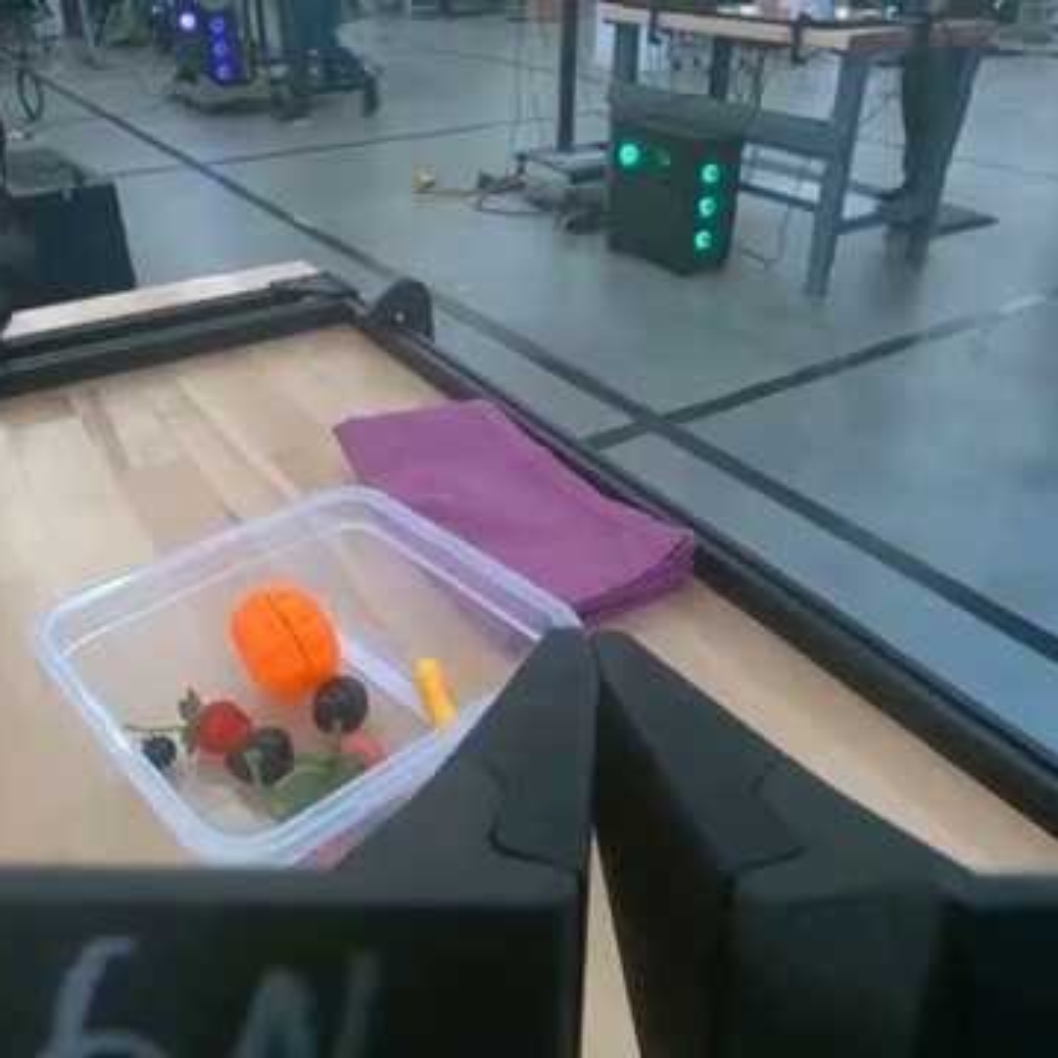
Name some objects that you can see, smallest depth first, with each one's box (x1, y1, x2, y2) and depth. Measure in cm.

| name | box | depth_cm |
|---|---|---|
| red strawberry | [188, 699, 256, 755] | 39.6 |
| dark cherry | [312, 676, 370, 735] | 40.5 |
| orange toy fruit | [229, 585, 341, 697] | 41.3 |
| yellow plastic object | [414, 658, 458, 726] | 43.3 |
| clear plastic container | [35, 488, 576, 867] | 45.8 |
| purple cloth | [335, 400, 697, 620] | 59.2 |
| black computer tower | [608, 118, 744, 276] | 340.2 |

